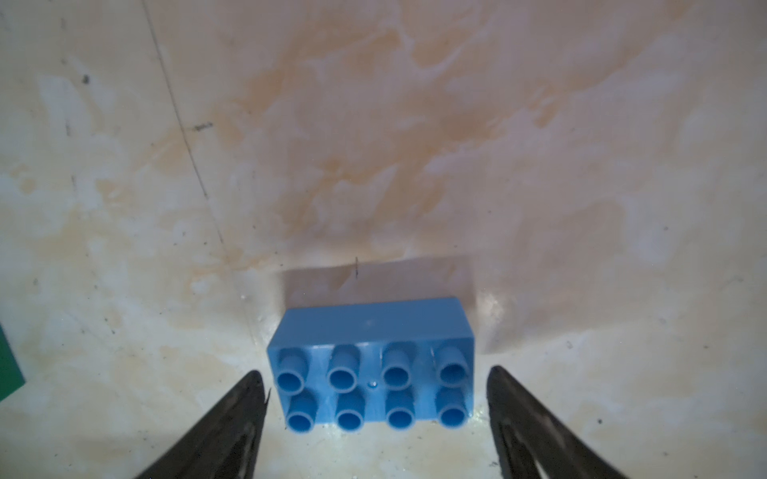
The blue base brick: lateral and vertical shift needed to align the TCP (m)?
left: 0.003m; up: 0.017m

